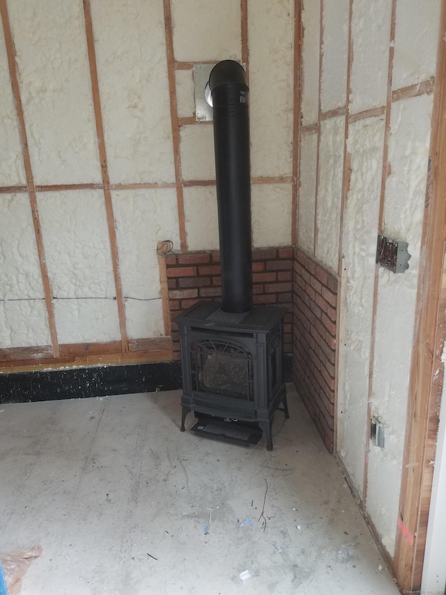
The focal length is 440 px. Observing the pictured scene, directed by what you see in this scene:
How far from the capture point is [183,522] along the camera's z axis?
2.27 meters

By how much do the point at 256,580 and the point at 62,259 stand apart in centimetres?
249

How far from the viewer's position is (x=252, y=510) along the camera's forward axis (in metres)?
2.33

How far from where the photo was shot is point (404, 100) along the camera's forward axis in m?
1.64

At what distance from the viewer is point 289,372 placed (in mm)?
3676

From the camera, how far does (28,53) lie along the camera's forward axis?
295 cm

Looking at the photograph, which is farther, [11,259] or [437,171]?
[11,259]

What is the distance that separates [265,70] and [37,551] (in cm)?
319

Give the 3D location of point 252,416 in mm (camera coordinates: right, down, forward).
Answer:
(187, 751, 2781)

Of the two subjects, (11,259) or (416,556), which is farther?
(11,259)

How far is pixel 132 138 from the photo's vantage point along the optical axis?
3.15m

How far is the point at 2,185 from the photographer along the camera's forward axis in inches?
125

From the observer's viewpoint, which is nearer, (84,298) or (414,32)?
(414,32)

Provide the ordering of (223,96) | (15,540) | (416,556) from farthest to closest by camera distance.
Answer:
1. (223,96)
2. (15,540)
3. (416,556)

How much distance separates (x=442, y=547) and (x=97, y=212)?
2861 mm

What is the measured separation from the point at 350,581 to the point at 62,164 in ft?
9.98

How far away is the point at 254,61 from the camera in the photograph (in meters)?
3.05

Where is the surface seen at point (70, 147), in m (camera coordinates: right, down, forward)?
(-1.08, -1.07, 3.14)

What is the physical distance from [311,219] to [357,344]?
41.2 inches

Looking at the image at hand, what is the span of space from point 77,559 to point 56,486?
580mm

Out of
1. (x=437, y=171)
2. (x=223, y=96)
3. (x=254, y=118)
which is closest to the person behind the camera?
(x=437, y=171)

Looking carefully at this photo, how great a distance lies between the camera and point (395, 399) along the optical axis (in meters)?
1.85

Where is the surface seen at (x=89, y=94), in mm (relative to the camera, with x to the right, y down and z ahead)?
(-921, -1400, 3045)
